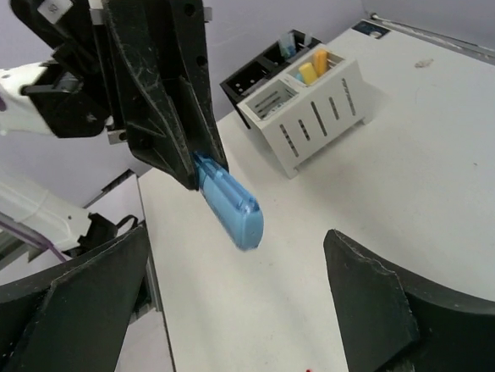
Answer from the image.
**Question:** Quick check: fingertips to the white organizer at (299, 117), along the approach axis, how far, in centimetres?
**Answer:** 36.6

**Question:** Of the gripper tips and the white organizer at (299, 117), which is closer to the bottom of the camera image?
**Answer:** the gripper tips

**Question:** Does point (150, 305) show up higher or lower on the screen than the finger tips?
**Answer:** lower

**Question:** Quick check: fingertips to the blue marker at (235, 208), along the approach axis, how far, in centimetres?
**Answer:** 1.3

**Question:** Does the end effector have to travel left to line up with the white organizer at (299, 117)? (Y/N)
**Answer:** N

